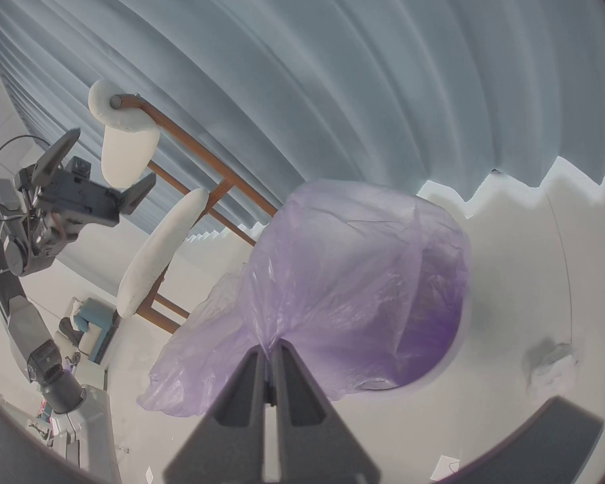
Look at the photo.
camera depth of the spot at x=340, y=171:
60.7 cm
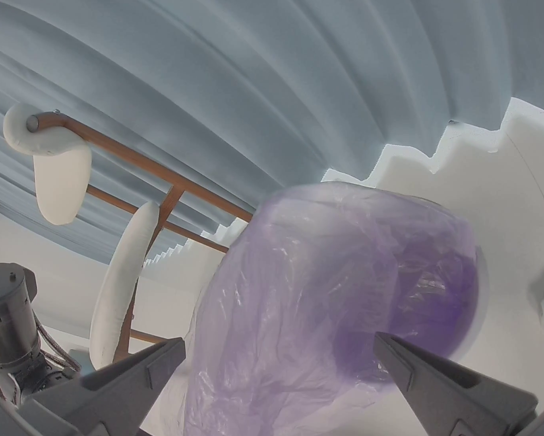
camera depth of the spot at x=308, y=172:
61.9 cm
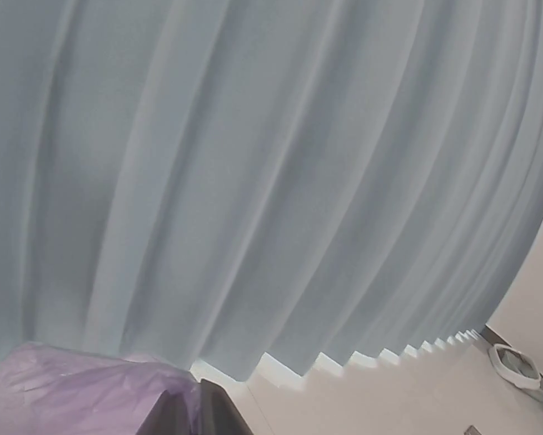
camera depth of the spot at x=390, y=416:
77.0 cm
